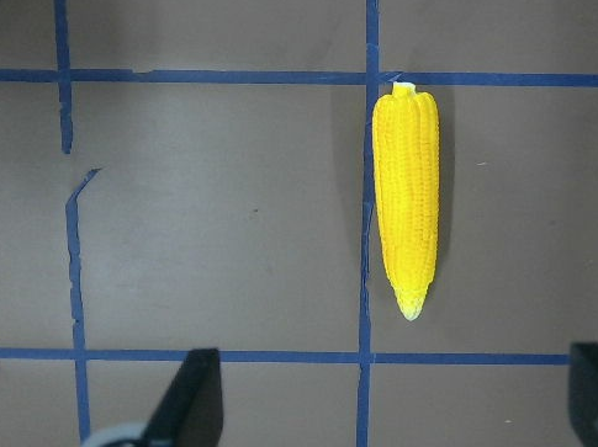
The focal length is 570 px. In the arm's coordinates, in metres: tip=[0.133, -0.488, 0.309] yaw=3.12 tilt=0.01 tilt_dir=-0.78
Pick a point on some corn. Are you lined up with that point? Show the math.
Corn: pixel (405, 126)
Going straight down, the gripper lands at: (367, 189)
Offset right in the image ≈ 0.027 m
Offset up in the image ≈ 0.054 m
Image right, in the arm's axes = (cos(yaw), sin(yaw)) = (cos(3.12), sin(3.12)) = (-1.000, 0.022)
Image up, in the arm's axes = (-sin(yaw), cos(yaw)) = (-0.022, -1.000)
Move = offset right × image right + offset up × image up = 0.027 × (-1.000, 0.022) + 0.054 × (-0.022, -1.000) = (-0.028, -0.053) m
Target = tip + move = (0.133, -0.488) + (-0.028, -0.053) = (0.105, -0.541) m
Distance to move = √((-0.028)² + (-0.053)²) = 0.060 m
Lined up (within 0.02 m)? 0.060 ≥ 0.02, so no
